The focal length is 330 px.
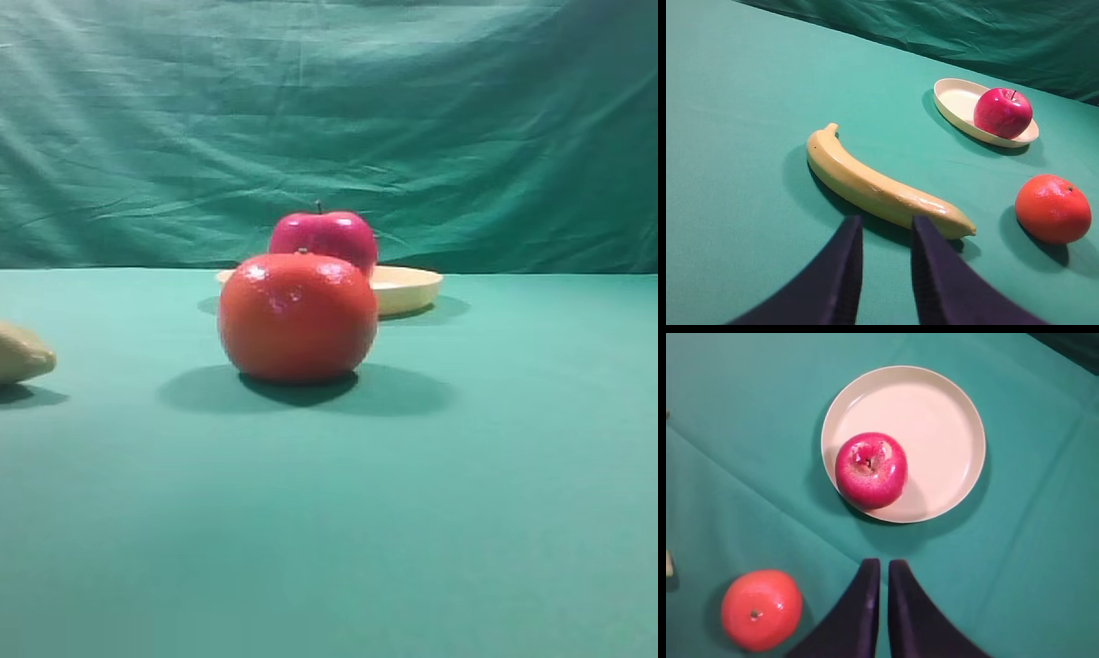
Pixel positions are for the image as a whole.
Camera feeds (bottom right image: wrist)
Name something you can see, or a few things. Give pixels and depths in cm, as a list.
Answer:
- crimson apple (870,470): 31.3 cm
- yellow plate (937,420): 39.6 cm

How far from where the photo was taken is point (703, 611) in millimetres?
355

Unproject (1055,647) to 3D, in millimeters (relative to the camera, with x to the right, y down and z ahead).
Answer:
(181, 165, 352)

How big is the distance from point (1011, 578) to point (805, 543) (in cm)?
22.8

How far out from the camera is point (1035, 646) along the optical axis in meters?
0.352

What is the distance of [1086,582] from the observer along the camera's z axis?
366 millimetres

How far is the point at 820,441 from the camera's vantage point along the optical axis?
393 millimetres

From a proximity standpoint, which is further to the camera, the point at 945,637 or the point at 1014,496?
the point at 1014,496

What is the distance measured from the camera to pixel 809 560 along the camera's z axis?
0.366 metres

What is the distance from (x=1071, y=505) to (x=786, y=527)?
0.322 metres

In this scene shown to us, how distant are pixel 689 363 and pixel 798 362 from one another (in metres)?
0.132

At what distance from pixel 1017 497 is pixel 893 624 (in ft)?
1.069

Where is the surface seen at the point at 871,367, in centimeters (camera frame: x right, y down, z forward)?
(-1.2, -15.0, 41.2)

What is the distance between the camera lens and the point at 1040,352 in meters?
0.420

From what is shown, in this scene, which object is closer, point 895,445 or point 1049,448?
point 895,445

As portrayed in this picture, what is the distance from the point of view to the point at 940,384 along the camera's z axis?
394 mm

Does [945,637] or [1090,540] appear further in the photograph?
[1090,540]

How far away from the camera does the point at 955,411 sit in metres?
0.396
